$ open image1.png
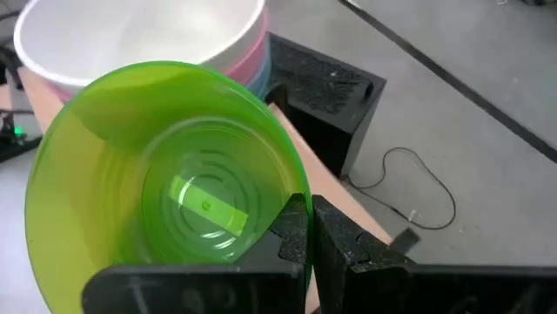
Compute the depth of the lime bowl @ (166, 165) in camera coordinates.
15.5 cm
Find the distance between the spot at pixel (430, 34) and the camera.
187.5 cm
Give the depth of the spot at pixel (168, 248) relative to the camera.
15.1 cm
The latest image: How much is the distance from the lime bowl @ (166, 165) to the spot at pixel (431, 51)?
205.1 cm
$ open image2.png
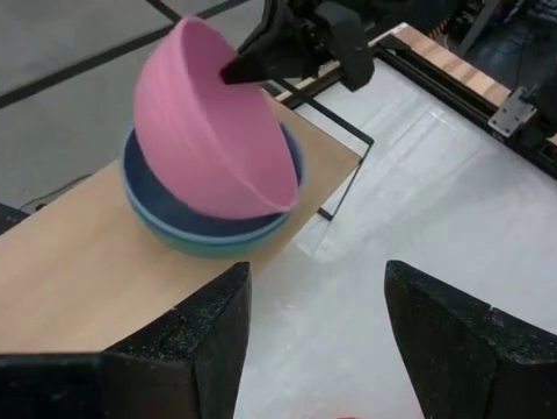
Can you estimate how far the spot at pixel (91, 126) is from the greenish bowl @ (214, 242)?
163.0 cm
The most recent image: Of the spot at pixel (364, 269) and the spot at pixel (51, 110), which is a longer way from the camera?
the spot at pixel (51, 110)
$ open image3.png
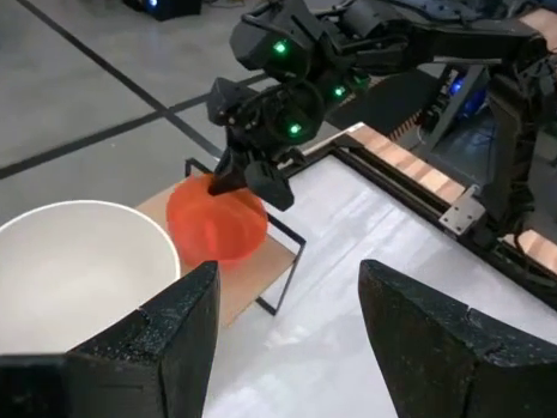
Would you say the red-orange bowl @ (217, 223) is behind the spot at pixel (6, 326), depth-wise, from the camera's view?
yes
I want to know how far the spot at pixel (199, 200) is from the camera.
46.2 cm
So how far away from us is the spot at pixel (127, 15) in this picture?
323.5 cm
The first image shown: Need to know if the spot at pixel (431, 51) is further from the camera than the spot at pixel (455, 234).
yes
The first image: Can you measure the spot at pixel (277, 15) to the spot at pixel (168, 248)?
211.5 cm
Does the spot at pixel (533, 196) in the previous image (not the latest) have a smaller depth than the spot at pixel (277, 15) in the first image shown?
yes
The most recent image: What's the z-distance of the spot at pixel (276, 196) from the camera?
38.0 cm
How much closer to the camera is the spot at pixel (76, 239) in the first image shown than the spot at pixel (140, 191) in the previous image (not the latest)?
19.7 cm
